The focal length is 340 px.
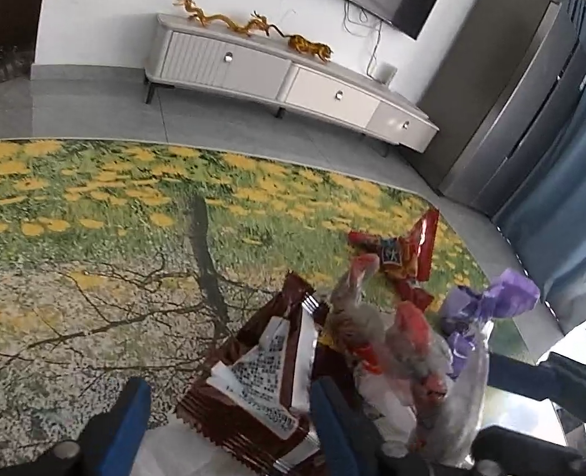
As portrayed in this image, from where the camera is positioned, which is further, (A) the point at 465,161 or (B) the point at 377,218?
(A) the point at 465,161

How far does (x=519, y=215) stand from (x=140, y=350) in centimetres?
298.5

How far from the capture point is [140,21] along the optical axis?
1300 millimetres

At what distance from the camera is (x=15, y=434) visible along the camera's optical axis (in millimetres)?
89

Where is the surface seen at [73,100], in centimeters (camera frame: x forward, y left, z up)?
(118.3, 90.6, 65.2)

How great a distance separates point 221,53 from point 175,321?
1.47 m

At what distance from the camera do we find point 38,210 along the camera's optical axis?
0.18 metres

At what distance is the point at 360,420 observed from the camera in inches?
3.28

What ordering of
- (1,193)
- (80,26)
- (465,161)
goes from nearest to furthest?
1. (1,193)
2. (80,26)
3. (465,161)

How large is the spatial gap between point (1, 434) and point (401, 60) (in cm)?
247.2

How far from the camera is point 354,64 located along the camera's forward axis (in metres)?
1.93

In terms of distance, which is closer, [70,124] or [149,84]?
[70,124]

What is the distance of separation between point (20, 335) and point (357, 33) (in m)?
2.17

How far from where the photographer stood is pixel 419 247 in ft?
0.86

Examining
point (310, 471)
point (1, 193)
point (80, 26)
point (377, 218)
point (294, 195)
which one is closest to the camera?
point (310, 471)

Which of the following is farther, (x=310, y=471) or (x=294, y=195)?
(x=294, y=195)

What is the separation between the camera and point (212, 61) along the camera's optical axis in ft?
4.43

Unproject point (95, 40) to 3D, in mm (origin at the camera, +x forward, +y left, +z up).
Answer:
(1271, 885, 1026)

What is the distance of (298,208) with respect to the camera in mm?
309

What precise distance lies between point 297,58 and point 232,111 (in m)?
0.43

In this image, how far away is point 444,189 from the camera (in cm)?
214.9

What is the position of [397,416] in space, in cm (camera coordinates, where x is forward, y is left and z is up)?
(15.0, -5.6, -8.6)

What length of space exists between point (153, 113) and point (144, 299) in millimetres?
1392
